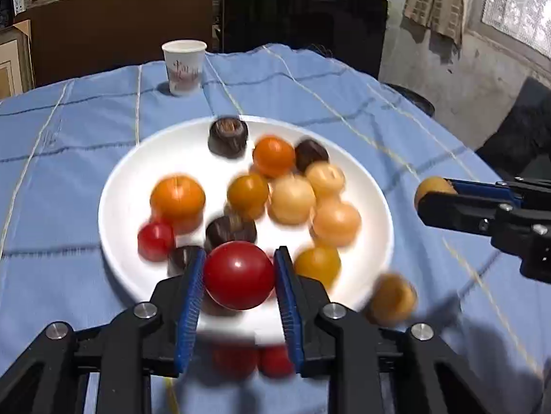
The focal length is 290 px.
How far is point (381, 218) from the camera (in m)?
0.242
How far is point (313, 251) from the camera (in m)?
0.200
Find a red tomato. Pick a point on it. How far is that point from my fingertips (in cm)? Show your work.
Where the fingertips would meet: pixel (237, 260), depth ≈ 13.1 cm
Red tomato: pixel (239, 275), depth ≈ 10.6 cm
Forward = object depth - fingertip depth = 10.6 - 13.1 = -2.5 cm
Right of the fingertips ≈ 0.1 cm
Down from the fingertips ≈ -0.1 cm
Distance = √(forward² + right² + down²) = √((-2.5)² + 0.1² + (-0.1)²) = 2.5 cm
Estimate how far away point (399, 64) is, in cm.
150.3
